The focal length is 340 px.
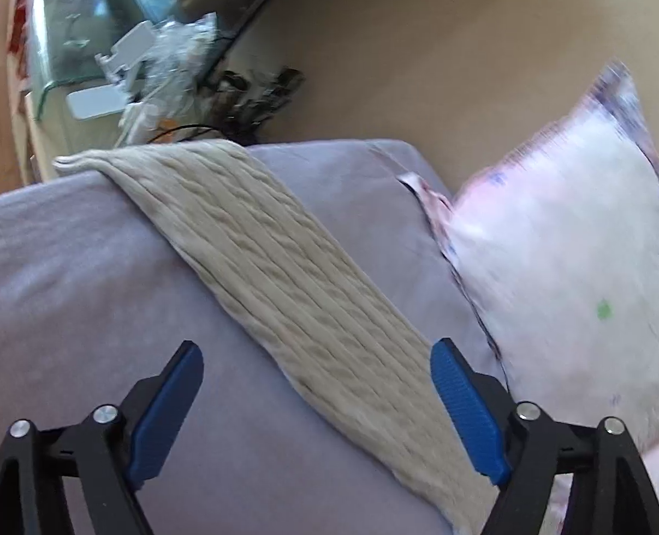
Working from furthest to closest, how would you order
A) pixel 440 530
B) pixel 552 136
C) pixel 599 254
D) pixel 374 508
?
pixel 552 136, pixel 599 254, pixel 440 530, pixel 374 508

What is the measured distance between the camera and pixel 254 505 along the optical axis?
0.382 ft

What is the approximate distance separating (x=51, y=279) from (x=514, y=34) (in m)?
0.578

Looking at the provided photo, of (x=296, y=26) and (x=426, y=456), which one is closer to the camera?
(x=426, y=456)

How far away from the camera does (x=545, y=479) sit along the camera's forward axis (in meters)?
0.049

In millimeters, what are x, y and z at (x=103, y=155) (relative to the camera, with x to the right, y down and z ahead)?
(-113, -55, 133)

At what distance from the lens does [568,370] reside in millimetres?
301

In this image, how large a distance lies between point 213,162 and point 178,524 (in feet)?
0.596

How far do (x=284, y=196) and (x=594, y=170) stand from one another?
35.2cm

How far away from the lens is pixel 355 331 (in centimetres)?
19.7

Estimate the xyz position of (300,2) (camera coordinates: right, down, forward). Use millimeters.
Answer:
(-51, -501, 489)

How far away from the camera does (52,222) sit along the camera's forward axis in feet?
0.342

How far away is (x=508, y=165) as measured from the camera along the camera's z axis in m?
0.359

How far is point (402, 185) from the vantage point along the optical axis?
35.1 cm

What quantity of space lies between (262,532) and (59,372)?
0.349 ft

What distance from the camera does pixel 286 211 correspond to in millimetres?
198

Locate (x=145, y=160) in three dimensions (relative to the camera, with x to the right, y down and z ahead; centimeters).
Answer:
(-9.4, -5.5, 14.8)

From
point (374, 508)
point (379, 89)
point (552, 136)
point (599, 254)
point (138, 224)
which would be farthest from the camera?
point (379, 89)

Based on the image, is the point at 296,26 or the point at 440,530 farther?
the point at 296,26

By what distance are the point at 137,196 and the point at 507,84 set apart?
0.508 m

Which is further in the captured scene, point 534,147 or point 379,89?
point 379,89

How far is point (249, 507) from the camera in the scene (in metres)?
0.114

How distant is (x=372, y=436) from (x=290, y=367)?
65mm
